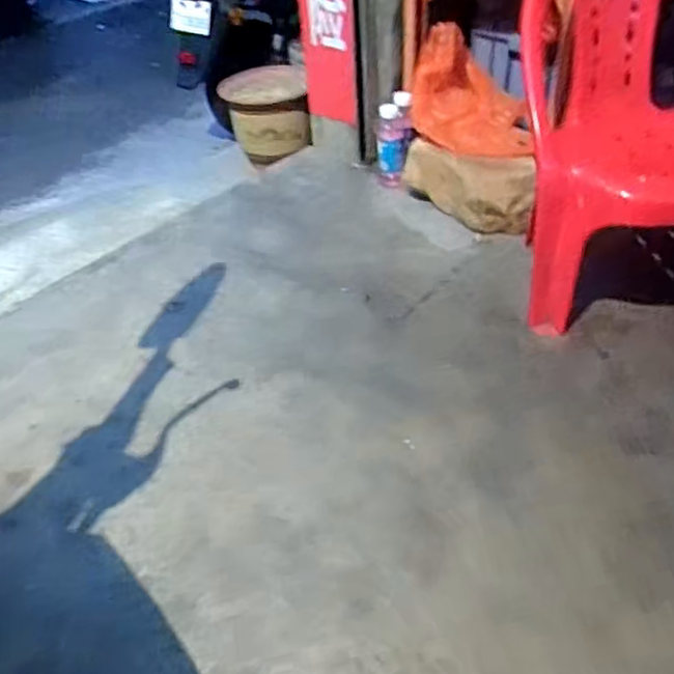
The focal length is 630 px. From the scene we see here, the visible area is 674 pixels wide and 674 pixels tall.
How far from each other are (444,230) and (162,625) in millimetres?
1059

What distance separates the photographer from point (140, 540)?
0.899 m

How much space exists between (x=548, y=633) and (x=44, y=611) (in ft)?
2.111

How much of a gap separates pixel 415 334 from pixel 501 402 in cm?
26.4

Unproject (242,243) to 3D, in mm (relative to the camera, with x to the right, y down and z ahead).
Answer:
(-222, -219, 1469)

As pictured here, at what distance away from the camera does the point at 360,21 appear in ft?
5.084

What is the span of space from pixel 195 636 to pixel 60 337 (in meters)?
0.736

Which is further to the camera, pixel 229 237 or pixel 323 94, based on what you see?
pixel 323 94

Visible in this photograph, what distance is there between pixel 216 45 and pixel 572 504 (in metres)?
2.059

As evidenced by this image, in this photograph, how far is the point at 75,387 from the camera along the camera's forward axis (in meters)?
1.153

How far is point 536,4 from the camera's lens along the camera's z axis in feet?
3.379

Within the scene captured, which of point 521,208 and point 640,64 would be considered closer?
point 640,64

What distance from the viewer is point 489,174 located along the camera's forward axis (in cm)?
136.0

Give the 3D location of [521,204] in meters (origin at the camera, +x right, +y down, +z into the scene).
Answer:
(0.400, -0.287, 1.367)

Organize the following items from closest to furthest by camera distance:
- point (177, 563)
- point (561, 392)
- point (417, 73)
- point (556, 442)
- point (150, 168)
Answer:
point (177, 563) < point (556, 442) < point (561, 392) < point (417, 73) < point (150, 168)

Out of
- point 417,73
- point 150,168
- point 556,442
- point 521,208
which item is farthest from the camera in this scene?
point 150,168

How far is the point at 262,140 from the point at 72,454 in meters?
1.219

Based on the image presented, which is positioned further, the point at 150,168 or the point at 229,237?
the point at 150,168

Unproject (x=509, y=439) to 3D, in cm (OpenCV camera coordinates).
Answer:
(27.4, 16.2, 99.9)

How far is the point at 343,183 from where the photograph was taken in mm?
1593

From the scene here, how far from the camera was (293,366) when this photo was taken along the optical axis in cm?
115.5

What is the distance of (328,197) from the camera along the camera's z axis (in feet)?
5.091

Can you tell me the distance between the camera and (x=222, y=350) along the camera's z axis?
120.4 centimetres
